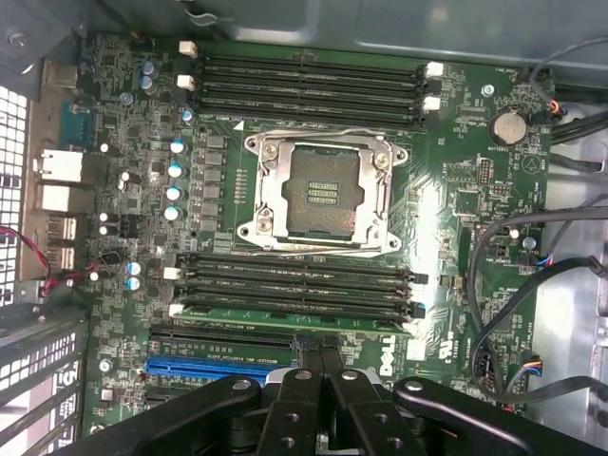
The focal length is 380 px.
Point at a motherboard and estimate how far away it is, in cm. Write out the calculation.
Position in the image: (288, 194)
Opposite edges: (88, 234), (545, 196)
Size in the image = sqrt((545 - 88)**2 + (234 - 196)**2) = 459 px
Real size ~ 29.5 cm
Depth = focal length * real size / size in the image = 380 * 29.5 / 459 = 24.4 cm
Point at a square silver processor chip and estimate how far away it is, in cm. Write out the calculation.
Position in the image: (324, 180)
Opposite edges: (256, 190), (389, 193)
Size in the image = sqrt((389 - 256)**2 + (193 - 190)**2) = 133 px
Real size ~ 8.3 cm
Depth = focal length * real size / size in the image = 380 * 8.3 / 133 = 23.7 cm
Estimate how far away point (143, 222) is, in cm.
23.9
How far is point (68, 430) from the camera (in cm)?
22.9
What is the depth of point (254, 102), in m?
0.24
